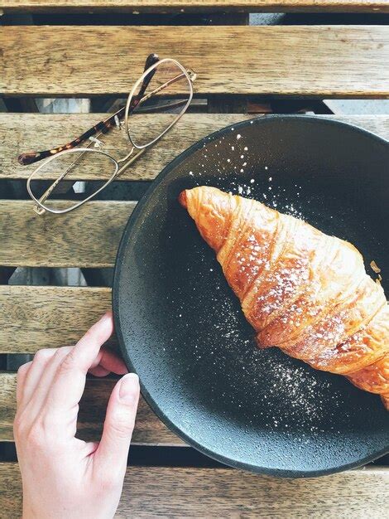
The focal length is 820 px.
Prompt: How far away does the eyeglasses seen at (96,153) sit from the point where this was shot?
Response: It's about 52.4cm away.

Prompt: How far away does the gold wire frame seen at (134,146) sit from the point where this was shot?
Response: It's about 51.7cm away.

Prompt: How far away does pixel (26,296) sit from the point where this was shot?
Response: It's about 53.3cm away.

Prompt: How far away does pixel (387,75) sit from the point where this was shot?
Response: It's about 52.2cm away.

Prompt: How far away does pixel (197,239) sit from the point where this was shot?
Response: It's about 51.5cm away.

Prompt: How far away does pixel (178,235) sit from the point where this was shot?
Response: It's about 51.3cm away.

